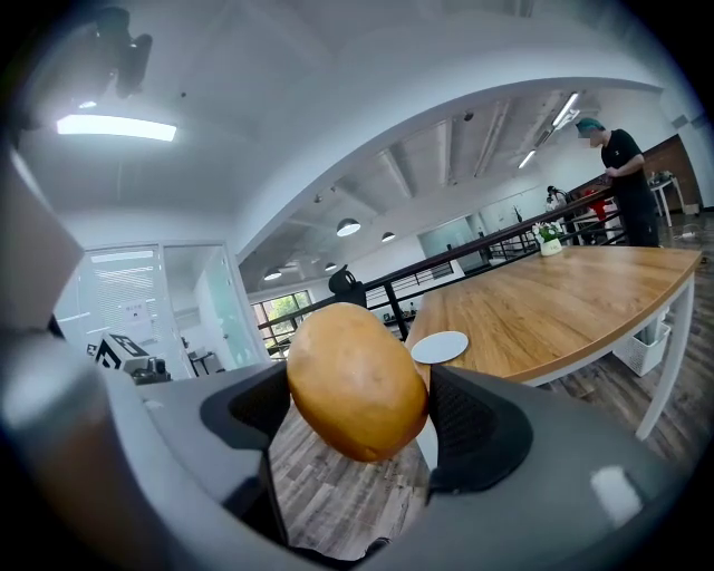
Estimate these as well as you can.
- What's the depth to the spot at pixel (428, 294)?
- The range from the camera to the spot at pixel (428, 294) is 3.6 feet.
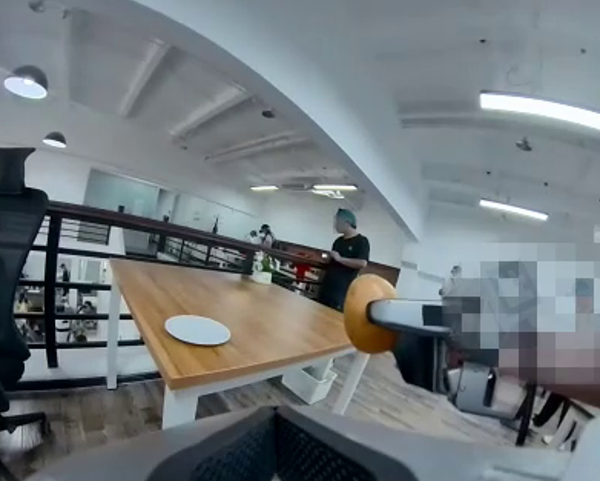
- What's the depth to the food at (362, 315)?
- The range from the camera to the food at (362, 315) is 0.7 feet.
